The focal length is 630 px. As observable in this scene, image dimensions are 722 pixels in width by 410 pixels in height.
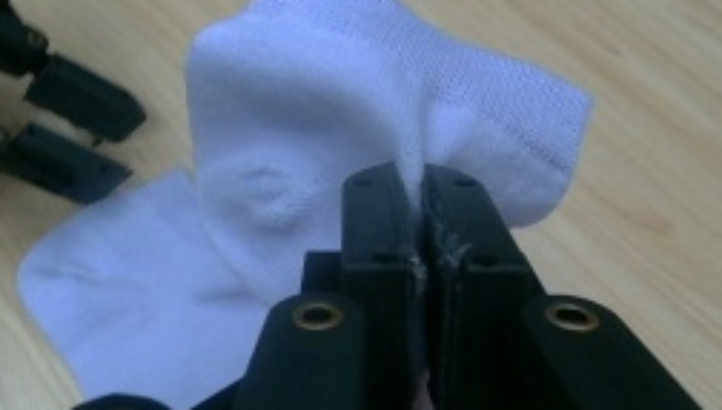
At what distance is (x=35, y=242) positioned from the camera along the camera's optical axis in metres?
0.225

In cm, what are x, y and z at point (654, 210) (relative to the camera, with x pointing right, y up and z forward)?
(11.7, -0.2, 25.1)

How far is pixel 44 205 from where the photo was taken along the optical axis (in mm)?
233

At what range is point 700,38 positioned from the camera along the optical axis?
305 millimetres

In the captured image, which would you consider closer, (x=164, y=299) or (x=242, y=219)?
(x=242, y=219)

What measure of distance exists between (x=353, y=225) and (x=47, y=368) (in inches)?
6.40

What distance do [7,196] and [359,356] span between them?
0.712 ft

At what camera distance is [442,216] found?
9.0 centimetres

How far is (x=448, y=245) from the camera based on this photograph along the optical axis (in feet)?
0.273

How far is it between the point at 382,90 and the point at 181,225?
144 mm

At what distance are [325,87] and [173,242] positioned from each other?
0.462 feet

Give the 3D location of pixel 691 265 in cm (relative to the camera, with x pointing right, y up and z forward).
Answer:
(12.6, -2.3, 23.9)

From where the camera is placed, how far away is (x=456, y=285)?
0.077 metres

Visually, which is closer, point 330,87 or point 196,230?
point 330,87

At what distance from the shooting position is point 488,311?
77mm

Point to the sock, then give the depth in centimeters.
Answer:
(313,179), 11.8 centimeters

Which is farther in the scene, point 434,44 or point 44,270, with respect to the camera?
point 44,270

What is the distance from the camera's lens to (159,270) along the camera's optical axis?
218 mm
